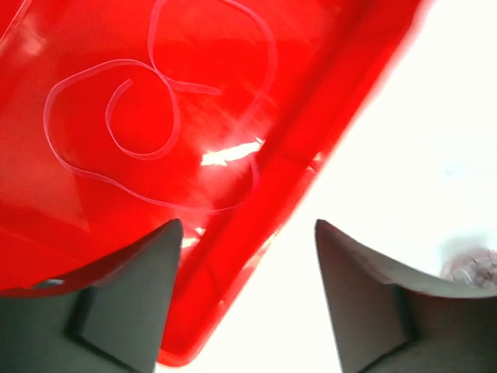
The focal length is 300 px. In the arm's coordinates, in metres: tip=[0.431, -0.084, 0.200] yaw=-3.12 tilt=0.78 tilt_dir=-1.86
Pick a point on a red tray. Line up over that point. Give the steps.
Red tray: pixel (334, 93)
Where the gripper would land: (192, 186)
Offset right in the image: about 0.130 m
Offset up in the image: about 0.091 m
Image right, in the arm's axes = (cos(yaw), sin(yaw)) = (cos(-3.12), sin(-3.12)) = (-1.000, -0.022)
Image up, in the arm's axes = (-sin(yaw), cos(yaw)) = (0.022, -1.000)
Move = offset right * image right + offset up * image up = 0.130 * (-1.000, -0.022) + 0.091 * (0.022, -1.000) = (-0.128, -0.094) m
New position = tip + move = (0.431, -0.084) + (-0.128, -0.094) = (0.303, -0.178) m
Distance to move = sqrt((-0.128)^2 + (-0.094)^2) = 0.159 m
Lined up before the move (within 0.02 m)? 0.159 >= 0.02, so no
